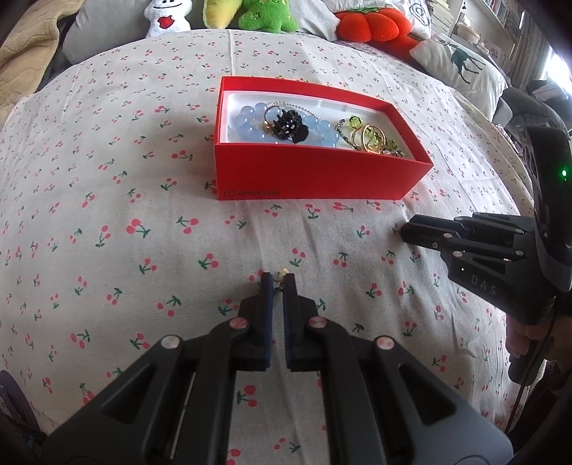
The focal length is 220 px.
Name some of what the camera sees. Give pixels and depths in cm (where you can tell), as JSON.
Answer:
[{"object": "red box", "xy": [315, 175], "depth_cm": 14.9}, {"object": "blue bead bracelet", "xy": [247, 123]}, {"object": "small gold earring", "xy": [281, 277]}]

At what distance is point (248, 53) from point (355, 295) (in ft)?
1.198

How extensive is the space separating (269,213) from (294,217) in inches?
0.71

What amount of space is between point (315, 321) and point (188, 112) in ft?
0.732

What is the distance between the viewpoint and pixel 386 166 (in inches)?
5.76

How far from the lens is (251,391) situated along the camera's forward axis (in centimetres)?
9.6

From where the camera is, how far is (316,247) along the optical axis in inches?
5.95

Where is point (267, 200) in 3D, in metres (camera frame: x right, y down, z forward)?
(-0.007, -0.019, 0.166)

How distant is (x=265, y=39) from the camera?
0.290 m

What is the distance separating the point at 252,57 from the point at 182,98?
0.154 m

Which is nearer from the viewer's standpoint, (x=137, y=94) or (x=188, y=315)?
(x=188, y=315)

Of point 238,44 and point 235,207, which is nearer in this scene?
point 235,207

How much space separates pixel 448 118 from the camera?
13.86 inches

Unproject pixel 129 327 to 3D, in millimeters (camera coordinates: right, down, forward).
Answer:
(-87, 61, 99)

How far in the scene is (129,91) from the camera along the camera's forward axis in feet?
0.698

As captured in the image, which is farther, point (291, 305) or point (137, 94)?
point (137, 94)

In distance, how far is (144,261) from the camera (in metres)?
0.119

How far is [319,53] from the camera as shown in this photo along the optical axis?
1.005 feet
